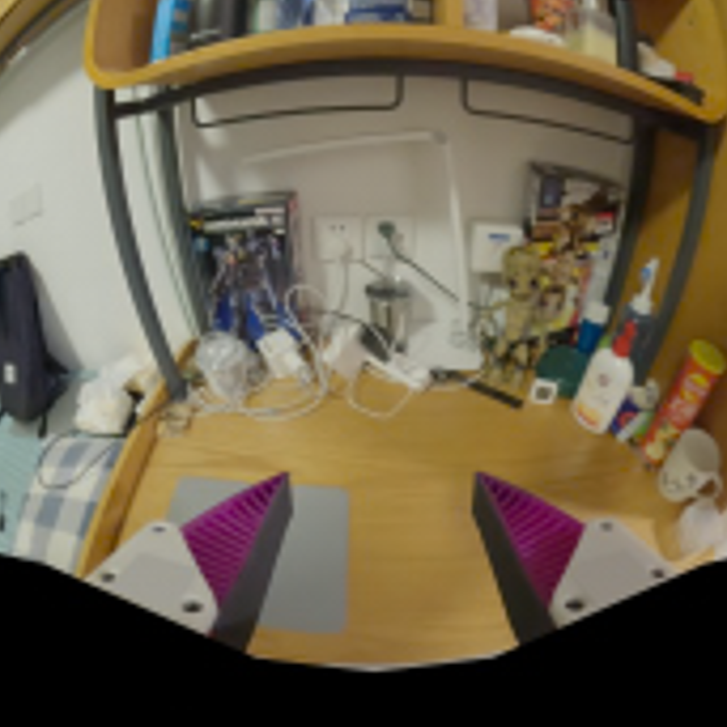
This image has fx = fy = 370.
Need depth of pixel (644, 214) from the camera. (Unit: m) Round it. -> 0.53m.
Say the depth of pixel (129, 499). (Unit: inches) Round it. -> 19in.
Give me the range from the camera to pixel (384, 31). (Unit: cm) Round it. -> 24cm.
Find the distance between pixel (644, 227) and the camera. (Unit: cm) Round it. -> 54cm.
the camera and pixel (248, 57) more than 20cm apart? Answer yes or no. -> Yes.
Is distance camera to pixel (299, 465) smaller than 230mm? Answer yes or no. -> No.
